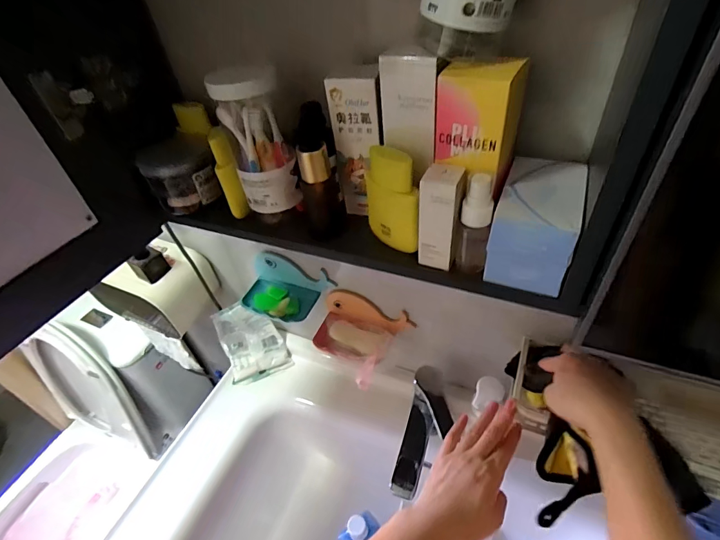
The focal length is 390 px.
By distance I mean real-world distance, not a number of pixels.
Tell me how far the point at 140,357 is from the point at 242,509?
499 millimetres

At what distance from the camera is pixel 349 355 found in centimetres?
61.2

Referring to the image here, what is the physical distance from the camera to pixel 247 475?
675 mm

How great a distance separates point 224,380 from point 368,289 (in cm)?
34.0

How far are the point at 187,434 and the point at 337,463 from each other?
28.6 cm

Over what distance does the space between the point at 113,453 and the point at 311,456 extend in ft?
3.147

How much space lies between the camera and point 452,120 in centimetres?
30.1

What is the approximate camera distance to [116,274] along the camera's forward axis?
62.1 cm

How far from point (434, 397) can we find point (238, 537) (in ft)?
1.363

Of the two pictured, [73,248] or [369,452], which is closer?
[73,248]

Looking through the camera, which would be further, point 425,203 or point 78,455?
point 78,455

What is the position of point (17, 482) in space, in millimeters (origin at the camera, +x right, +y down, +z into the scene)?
(-998, 622, 1135)

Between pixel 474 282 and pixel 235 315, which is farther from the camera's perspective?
pixel 235 315

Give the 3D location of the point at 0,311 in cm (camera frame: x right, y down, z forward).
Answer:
(-34.0, 3.9, 36.8)

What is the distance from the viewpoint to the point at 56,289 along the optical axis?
39.7cm

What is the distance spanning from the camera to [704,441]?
1.441 ft

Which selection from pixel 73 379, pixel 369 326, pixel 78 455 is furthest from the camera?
pixel 78 455

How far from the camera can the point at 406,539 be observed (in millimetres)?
349

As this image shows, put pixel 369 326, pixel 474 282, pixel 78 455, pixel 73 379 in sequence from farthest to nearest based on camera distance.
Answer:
pixel 78 455, pixel 73 379, pixel 369 326, pixel 474 282

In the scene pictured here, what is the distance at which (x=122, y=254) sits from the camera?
456 millimetres

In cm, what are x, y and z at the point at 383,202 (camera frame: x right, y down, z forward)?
(2.2, -6.3, 36.0)

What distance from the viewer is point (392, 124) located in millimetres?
335

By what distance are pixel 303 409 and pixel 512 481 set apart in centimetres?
39.2
